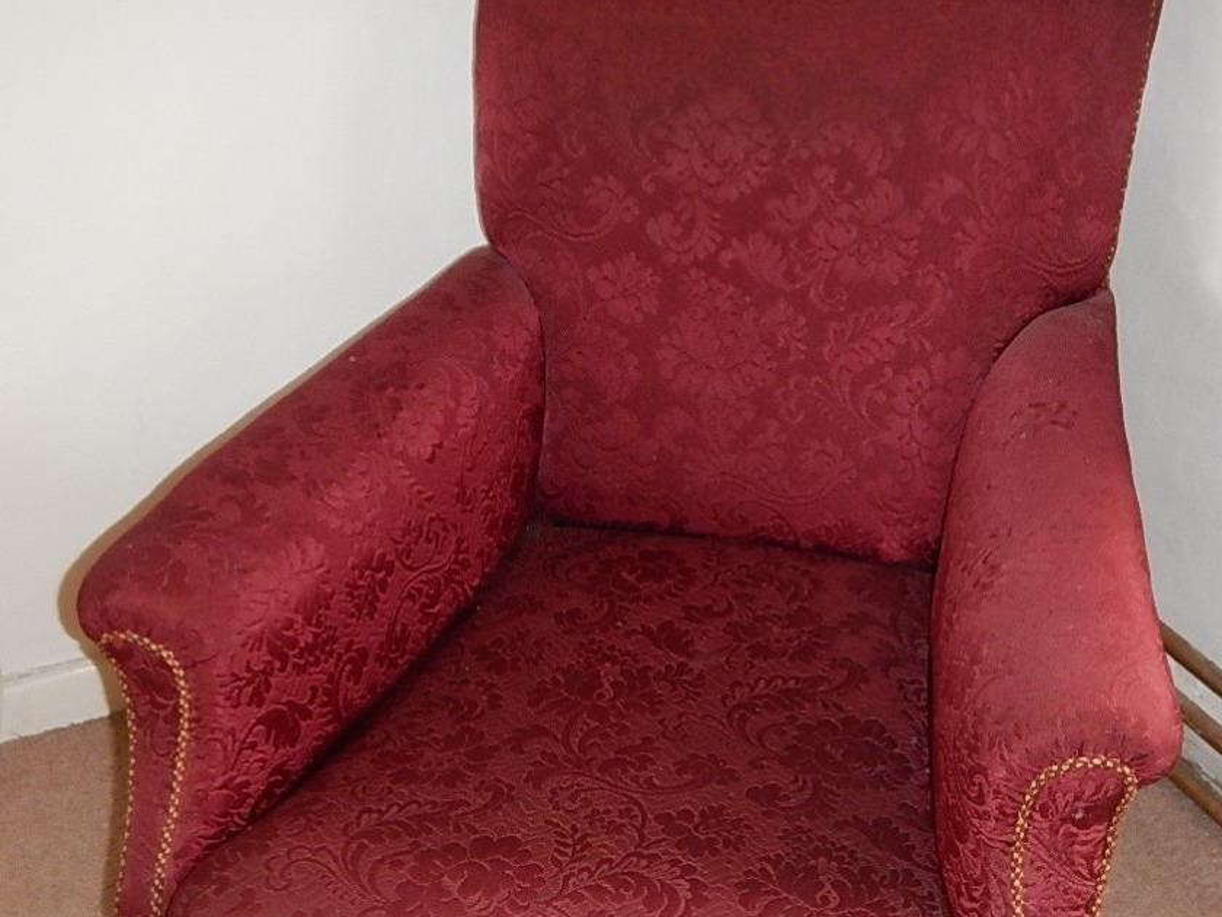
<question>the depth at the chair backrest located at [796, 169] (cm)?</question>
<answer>Roughly 196.4 centimetres.</answer>
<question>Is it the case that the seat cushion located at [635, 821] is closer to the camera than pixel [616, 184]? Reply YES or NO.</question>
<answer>YES</answer>
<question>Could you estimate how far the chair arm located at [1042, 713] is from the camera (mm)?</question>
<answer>1535 millimetres.</answer>
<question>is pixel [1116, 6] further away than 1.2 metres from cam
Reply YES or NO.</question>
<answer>YES</answer>
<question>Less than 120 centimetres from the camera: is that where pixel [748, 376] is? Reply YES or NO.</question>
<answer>NO</answer>
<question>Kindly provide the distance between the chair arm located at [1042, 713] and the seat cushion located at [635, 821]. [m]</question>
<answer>About 0.321 metres, straight-line.</answer>
